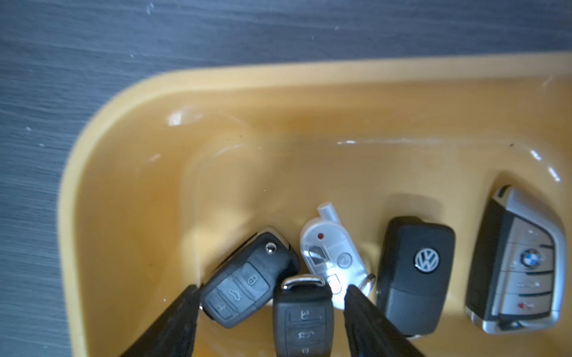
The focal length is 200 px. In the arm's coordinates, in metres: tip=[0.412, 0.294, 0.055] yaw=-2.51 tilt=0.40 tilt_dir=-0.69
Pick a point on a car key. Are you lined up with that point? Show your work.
Car key: pixel (303, 318)
Spot straight below the gripper: (280, 281)
Error right in the picture ~ 0.012 m
Error up in the picture ~ -0.015 m
Picture right, in the arm's axes = (cos(yaw), sin(yaw)) = (cos(-2.51), sin(-2.51)) = (-0.807, -0.590)
Picture up, in the arm's axes = (-sin(yaw), cos(yaw)) = (0.590, -0.807)
Move = error right * picture right + error up * picture up = 0.012 * (-0.807, -0.590) + (-0.015) * (0.590, -0.807) = (-0.019, 0.005) m
New position = tip + move = (0.412, 0.294) + (-0.019, 0.005) = (0.393, 0.299) m
Distance to move = sqrt((-0.019)**2 + 0.005**2) = 0.01965 m
Lined up (within 0.02 m)? 0.01965 < 0.02, so yes
